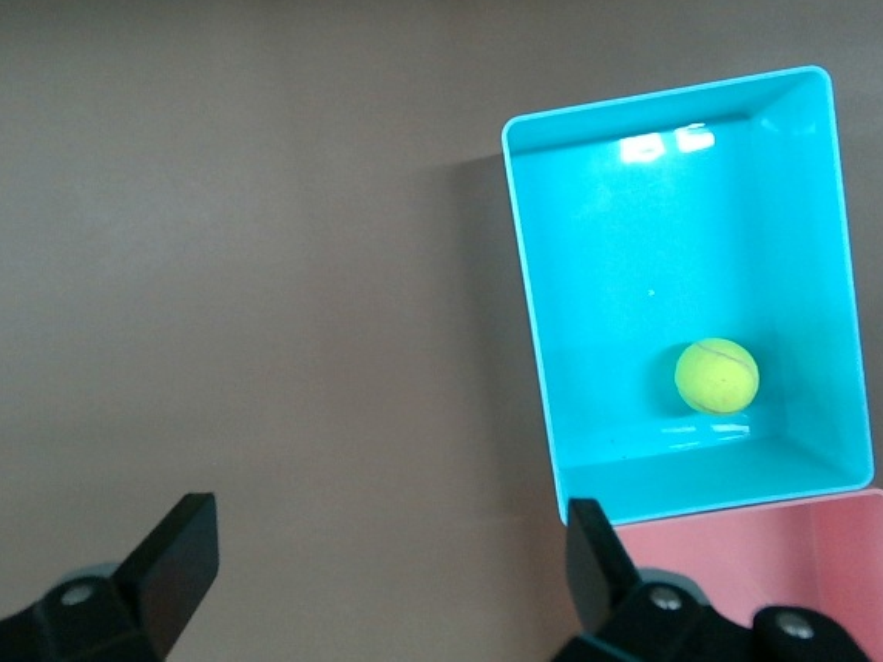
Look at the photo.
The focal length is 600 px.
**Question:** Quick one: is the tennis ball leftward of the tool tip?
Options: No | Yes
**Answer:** No

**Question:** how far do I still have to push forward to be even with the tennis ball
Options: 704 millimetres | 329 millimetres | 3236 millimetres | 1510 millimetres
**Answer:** 329 millimetres

